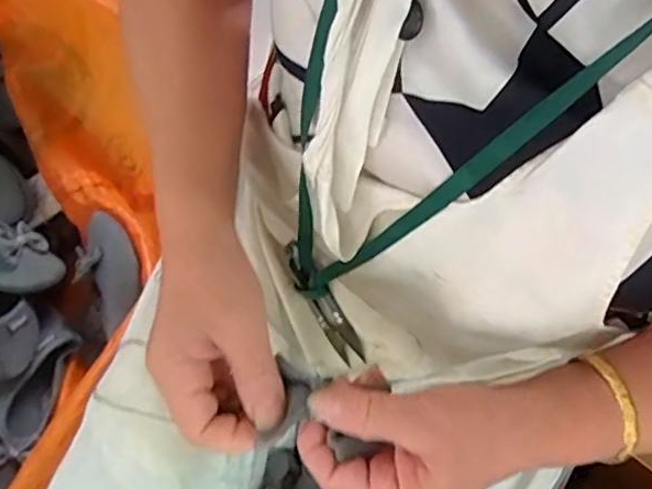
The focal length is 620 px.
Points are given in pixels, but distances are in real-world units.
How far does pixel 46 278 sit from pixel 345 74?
65.2cm

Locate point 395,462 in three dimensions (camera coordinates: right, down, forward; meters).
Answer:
(0.035, 0.110, 0.303)

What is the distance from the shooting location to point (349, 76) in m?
0.26

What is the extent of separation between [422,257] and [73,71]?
0.72m

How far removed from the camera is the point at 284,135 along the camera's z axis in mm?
391

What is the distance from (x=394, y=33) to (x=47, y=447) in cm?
62.6

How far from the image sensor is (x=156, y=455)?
0.41m

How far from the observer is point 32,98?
845mm

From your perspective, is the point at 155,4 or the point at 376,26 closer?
the point at 376,26

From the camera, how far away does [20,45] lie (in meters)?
0.87

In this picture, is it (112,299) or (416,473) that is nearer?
(416,473)

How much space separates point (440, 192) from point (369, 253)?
0.08 m

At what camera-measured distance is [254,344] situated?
1.056 ft

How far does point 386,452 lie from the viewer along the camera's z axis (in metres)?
0.31

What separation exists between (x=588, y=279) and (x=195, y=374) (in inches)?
7.49

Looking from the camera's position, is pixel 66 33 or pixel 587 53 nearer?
pixel 587 53

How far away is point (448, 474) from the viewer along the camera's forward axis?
296 millimetres

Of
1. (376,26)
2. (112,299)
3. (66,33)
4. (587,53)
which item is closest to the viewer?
(587,53)

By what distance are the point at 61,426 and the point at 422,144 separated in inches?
22.91

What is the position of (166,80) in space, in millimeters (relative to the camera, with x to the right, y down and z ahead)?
(-91, -92, 365)

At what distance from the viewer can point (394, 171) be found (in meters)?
0.30

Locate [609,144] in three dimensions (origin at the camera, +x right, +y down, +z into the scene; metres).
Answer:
(0.097, -0.033, 0.217)

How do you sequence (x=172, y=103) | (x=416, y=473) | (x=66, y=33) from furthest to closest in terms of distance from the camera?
(x=66, y=33), (x=172, y=103), (x=416, y=473)
